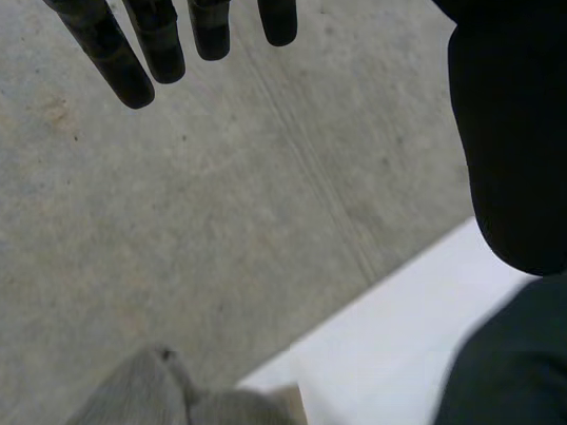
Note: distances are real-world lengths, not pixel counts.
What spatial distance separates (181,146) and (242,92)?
0.106 m

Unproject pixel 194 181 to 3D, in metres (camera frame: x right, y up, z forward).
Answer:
(-0.113, 0.039, 0.530)

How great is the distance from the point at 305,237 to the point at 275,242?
0.140ft

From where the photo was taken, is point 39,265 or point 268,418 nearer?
point 268,418

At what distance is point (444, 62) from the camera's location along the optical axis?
24.36 inches

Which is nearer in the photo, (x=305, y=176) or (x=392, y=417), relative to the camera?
(x=392, y=417)

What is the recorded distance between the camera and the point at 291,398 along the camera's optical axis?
0.365 metres

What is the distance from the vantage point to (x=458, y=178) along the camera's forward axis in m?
0.643

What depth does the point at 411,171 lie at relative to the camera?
61.7 cm

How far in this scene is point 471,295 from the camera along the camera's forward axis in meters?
0.470

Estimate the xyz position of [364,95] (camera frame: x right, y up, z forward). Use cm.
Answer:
(11.5, 16.7, 58.5)

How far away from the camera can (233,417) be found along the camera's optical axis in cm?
30.1

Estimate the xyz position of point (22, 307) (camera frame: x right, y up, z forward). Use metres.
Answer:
(-0.305, -0.111, 0.488)

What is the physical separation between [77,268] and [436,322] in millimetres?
424

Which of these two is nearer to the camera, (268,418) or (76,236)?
(268,418)

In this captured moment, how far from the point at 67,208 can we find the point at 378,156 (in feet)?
1.365

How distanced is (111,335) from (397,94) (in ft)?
1.669

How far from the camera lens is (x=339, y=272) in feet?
1.959

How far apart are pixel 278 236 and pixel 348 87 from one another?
23.2 centimetres

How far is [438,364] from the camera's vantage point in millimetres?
399

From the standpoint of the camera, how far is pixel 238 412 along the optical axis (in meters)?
0.306
